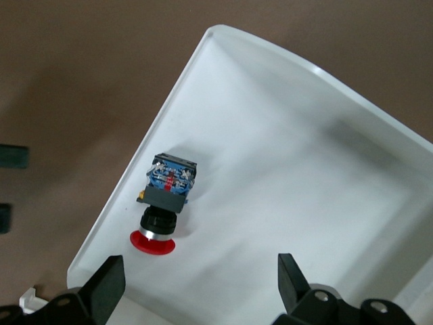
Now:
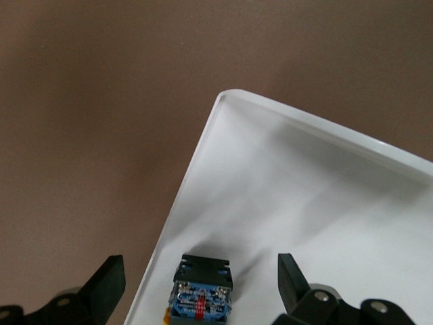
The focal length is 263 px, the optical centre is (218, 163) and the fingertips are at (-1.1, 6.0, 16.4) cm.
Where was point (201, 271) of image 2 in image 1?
[174, 159]
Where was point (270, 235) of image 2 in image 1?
[232, 151]
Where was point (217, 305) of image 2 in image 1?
[181, 181]
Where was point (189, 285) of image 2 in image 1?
[164, 163]
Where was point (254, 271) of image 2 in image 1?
[215, 174]
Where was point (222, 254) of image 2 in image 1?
[192, 157]
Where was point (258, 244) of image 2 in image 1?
[221, 154]
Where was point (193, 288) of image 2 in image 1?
[166, 165]
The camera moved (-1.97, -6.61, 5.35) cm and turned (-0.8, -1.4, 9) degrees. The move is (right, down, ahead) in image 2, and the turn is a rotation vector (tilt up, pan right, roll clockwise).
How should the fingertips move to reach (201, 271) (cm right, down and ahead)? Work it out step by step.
In image 1: (174, 159)
Lens distortion: small
Corrected for the turn = (174, 159) rotated by (0.8, 1.4, -9) degrees = (180, 162)
Parallax in y = 162 − 271 = -109 px
Pixels from centre = 162 − 163 = -1 px
Depth = (focal length × move down − pixels from centre × move ahead) ÷ parallax = (263 × (-6.61) − (-1) × 5.35) ÷ (-109) = (-1738.43 − (-5.35)) ÷ (-109) = -1733.08 ÷ (-109) = 15.9 cm
Right of the camera = (x − centre x) × depth ÷ focal length = (201 − 218) × 15.9 ÷ 263 = -1.0 cm
Down from the camera = (y − centre y) × depth ÷ focal length = (271 − 163) × 15.9 ÷ 263 = 6.5 cm
Offset = (right, down, depth) − fingertips = (-1.0, 6.5, 15.9) − (-1.1, 6.0, 16.4) = (0.1, 0.5, -0.5) cm
Is that point where the fingertips would close? yes
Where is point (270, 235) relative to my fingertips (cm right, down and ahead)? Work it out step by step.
In image 1: (232, 151)
Lens distortion: small
Corrected for the turn = (232, 151) rotated by (0.8, 1.4, -9) degrees = (236, 145)
Parallax in y = 145 − 235 = -90 px
Pixels from centre = 145 − 163 = -18 px
Depth = (focal length × move down − pixels from centre × move ahead) ÷ parallax = (263 × (-6.61) − (-18) × 5.35) ÷ (-90) = (-1738.43 − (-96.3)) ÷ (-90) = -1642.13 ÷ (-90) = 18.2 cm
Right of the camera = (x − centre x) × depth ÷ focal length = (270 − 218) × 18.2 ÷ 263 = 3.6 cm
Down from the camera = (y − centre y) × depth ÷ focal length = (235 − 163) × 18.2 ÷ 263 = 5.0 cm
Offset = (right, down, depth) − fingertips = (3.6, 5.0, 18.2) − (-1.1, 6.0, 16.4) = (4.7, -1.0, 1.8) cm
Is that point where the fingertips would close? no
